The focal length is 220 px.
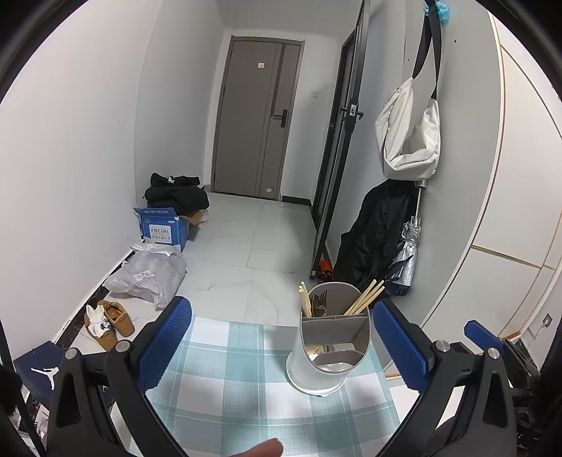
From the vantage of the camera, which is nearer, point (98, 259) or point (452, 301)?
point (452, 301)

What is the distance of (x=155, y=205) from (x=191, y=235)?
37.2cm

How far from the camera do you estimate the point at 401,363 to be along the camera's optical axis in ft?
0.23

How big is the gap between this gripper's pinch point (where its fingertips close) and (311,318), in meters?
0.13

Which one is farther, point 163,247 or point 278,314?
point 163,247

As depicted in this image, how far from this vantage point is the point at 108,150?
0.63 meters

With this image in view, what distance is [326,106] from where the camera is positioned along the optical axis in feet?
5.58

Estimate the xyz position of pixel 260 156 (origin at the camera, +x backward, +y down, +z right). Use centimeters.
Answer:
(-196.0, -80.5, -19.0)

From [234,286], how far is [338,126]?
140.4cm

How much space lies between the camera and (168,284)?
0.74 metres

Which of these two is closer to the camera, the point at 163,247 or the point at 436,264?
the point at 436,264

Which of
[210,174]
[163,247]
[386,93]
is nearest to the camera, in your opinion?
[386,93]

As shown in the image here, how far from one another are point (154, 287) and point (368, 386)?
2.398ft

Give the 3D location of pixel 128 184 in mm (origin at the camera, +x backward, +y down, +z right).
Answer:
(-826, -269, -726)

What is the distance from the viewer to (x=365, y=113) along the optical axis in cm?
76.8

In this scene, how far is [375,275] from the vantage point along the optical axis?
47.9cm

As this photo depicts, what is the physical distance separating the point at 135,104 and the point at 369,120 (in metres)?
1.07

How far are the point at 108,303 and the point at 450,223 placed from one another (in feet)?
3.40

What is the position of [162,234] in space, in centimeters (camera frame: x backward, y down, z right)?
(-101.7, -3.1, -62.1)

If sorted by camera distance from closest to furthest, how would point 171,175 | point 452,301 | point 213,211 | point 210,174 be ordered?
point 452,301
point 171,175
point 213,211
point 210,174

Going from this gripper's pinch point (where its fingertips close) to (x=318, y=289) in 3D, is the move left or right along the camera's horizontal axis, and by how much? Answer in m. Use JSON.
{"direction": "right", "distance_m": 0.045}

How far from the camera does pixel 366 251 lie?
475 mm

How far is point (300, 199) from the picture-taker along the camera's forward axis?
7.043 feet

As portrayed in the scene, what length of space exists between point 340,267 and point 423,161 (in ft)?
1.23

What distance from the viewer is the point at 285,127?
1.83 meters

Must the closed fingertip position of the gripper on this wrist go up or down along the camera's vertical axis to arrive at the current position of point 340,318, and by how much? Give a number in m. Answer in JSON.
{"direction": "down", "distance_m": 0.059}

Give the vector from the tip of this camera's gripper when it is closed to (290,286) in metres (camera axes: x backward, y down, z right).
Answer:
(-0.882, 0.181, 0.046)
